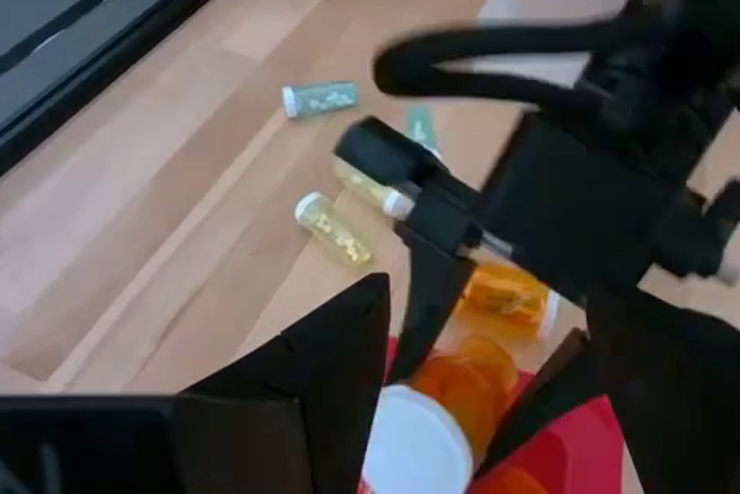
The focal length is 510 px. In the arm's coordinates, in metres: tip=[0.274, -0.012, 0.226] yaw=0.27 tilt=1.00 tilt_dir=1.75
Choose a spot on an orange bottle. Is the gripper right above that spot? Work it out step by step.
Orange bottle: at (422, 424)
Spot straight below the gripper: (403, 489)
Gap right in the image ≈ -0.005 m (measured parallel to the ground, though from here the point appears right of the landing spot)
Gap up in the image ≈ -0.004 m
Image right, in the arm's axes = (cos(yaw), sin(yaw)) = (cos(0.27), sin(0.27)) = (0.964, 0.267)
Image up, in the arm's axes = (-sin(yaw), cos(yaw)) = (-0.267, 0.964)
Move = gap right × image right + gap up × image up = -0.005 × (0.964, 0.267) + (-0.004) × (-0.267, 0.964) = (-0.004, -0.005) m
New position = tip + move = (0.274, -0.012) + (-0.004, -0.005) = (0.270, -0.017) m
Distance to move = √((-0.004)² + (-0.005)²) = 0.006 m
Lined up (within 0.02 m)? 0.006 < 0.02, so yes
